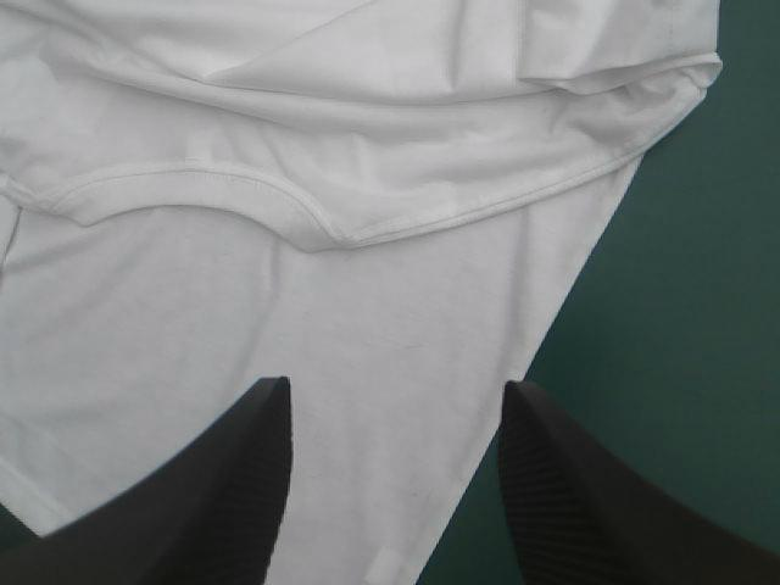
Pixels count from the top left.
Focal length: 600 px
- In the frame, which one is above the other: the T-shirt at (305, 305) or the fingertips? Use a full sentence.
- In the frame, the T-shirt at (305, 305) is above the fingertips.
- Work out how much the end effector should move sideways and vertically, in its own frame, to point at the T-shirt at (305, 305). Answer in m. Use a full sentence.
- The in-plane displacement from the gripper axis to the T-shirt at (305, 305) amounts to 0.045 m left and 0.058 m down.
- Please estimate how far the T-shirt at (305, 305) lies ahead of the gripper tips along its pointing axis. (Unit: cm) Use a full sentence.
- To be level with the T-shirt at (305, 305), the gripper must still advance 18.3 cm.
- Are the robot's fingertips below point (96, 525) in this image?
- No.
